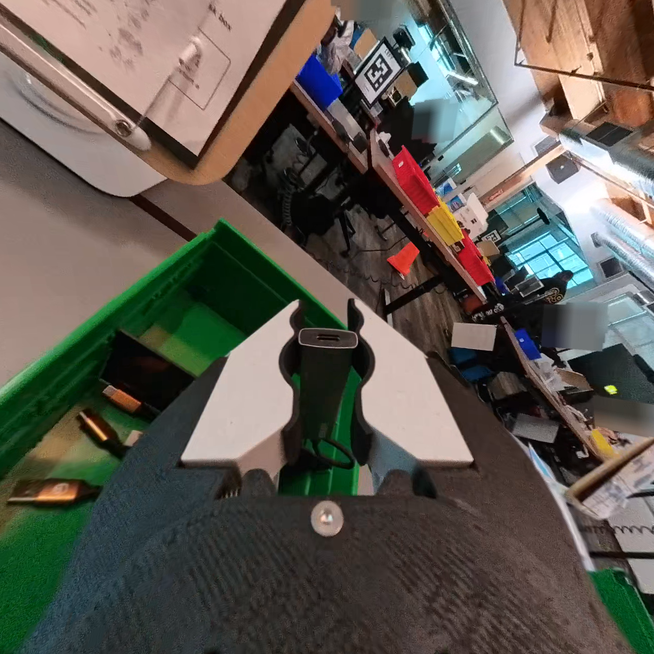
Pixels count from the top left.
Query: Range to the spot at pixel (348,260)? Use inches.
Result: 97.2
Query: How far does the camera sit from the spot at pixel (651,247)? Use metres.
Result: 4.555
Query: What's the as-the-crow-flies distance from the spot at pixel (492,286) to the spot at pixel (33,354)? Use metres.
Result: 5.161
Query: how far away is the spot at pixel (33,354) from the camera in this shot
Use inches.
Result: 7.8
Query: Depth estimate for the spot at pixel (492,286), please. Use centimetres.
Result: 442.9
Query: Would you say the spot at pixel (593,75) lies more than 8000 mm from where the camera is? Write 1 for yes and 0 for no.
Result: 0
